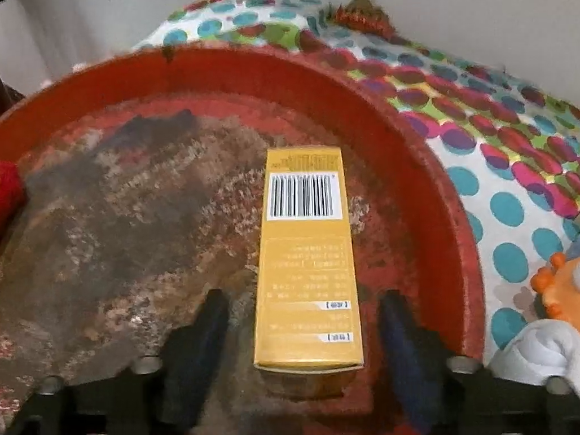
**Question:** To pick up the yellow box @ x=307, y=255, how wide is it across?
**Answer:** 2.9 centimeters

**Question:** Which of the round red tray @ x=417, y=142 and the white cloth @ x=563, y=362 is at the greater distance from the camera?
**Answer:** the round red tray

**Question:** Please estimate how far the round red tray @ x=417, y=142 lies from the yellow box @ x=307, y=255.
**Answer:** 9.1 centimeters

